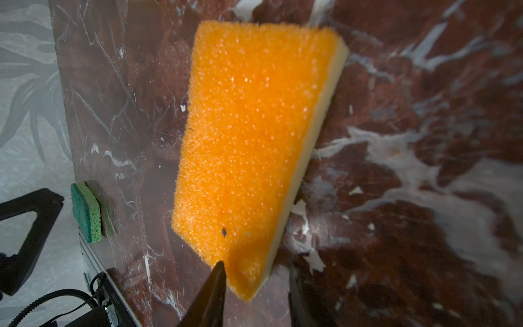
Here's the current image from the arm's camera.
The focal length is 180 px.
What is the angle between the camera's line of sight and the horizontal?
54°
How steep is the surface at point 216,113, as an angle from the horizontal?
2°
